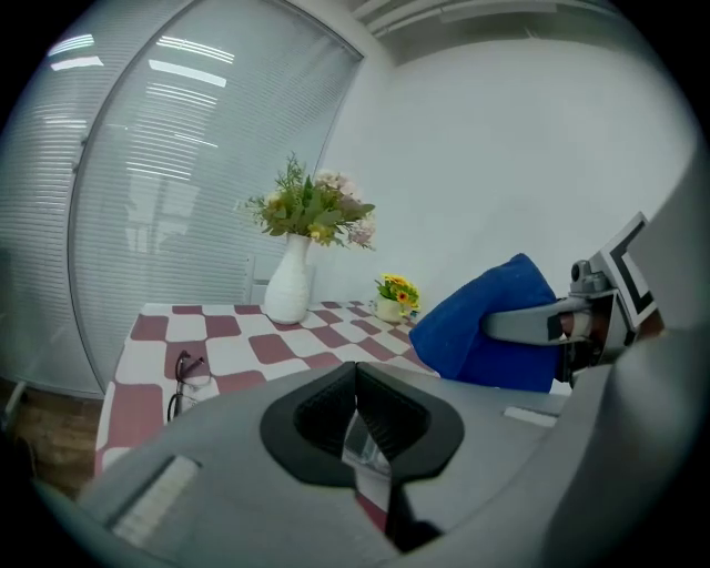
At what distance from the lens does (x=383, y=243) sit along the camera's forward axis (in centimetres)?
71.1

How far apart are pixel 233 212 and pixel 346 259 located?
56.1cm

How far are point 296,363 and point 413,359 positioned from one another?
0.258m

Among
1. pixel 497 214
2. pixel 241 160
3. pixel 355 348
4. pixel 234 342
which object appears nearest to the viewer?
pixel 234 342

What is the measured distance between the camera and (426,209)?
0.597 metres

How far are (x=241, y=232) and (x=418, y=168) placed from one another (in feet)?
2.649

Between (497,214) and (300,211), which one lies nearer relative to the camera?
(300,211)

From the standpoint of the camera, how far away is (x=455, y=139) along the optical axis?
501 millimetres

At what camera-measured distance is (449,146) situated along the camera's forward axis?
51.8cm

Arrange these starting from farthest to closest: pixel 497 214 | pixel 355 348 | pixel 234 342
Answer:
pixel 497 214, pixel 355 348, pixel 234 342

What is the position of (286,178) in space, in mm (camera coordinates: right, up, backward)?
(-134, 202, -277)

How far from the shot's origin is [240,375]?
18.3cm

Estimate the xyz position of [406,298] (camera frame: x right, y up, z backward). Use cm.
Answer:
(14.8, -4.8, -48.4)

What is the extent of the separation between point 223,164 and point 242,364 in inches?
30.44

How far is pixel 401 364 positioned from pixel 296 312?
0.255 m

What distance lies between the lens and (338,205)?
309 millimetres

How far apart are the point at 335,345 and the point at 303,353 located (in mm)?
76

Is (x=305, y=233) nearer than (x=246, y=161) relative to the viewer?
Yes

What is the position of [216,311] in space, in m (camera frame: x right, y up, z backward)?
(-0.307, -0.062, -0.302)

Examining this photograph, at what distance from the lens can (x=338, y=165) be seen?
822 mm

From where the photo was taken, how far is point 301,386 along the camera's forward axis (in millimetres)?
68

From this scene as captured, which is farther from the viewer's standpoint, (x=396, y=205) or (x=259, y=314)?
(x=396, y=205)

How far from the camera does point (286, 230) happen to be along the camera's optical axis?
12.90 inches
